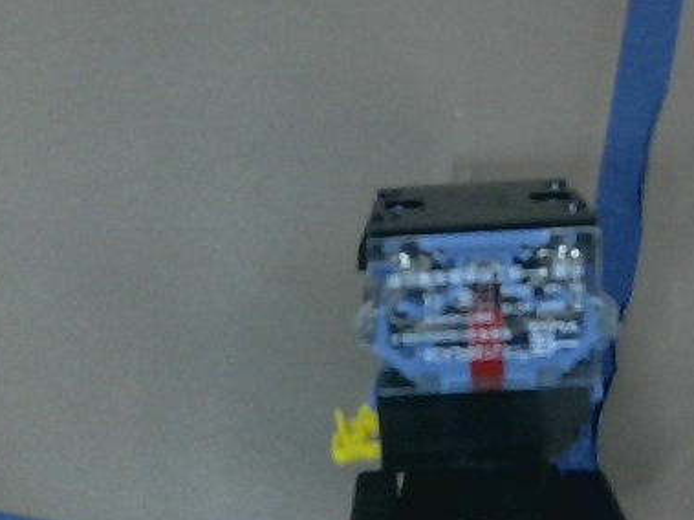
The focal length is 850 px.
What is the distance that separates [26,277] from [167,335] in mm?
34

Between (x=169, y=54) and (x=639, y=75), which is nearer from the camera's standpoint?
(x=639, y=75)

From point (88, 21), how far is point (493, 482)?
0.397 ft

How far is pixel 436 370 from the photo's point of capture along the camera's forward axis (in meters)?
0.124

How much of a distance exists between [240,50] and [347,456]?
0.269 ft

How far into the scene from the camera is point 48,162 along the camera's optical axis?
0.184 meters

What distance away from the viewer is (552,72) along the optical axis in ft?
0.514

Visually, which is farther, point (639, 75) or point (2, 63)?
point (2, 63)

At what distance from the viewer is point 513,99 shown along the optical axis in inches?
6.26

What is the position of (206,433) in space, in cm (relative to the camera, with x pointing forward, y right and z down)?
(18.6, -3.0, 3.7)

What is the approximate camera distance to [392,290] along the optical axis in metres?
0.122

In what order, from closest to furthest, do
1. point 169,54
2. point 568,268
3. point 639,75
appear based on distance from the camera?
point 568,268, point 639,75, point 169,54

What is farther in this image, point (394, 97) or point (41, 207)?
point (41, 207)

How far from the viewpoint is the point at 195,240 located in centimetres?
17.9

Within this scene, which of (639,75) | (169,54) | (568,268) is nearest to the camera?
(568,268)

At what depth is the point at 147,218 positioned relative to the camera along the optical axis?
7.11 inches

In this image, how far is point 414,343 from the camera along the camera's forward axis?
0.403 ft

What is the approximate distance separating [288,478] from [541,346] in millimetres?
81

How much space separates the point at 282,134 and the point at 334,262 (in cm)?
2.8

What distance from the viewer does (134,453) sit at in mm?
191

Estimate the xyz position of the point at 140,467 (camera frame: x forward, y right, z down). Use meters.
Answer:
(0.191, -0.045, 0.045)

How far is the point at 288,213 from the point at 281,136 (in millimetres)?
16

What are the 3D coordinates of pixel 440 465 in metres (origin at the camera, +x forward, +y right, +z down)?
(0.128, 0.014, 0.031)
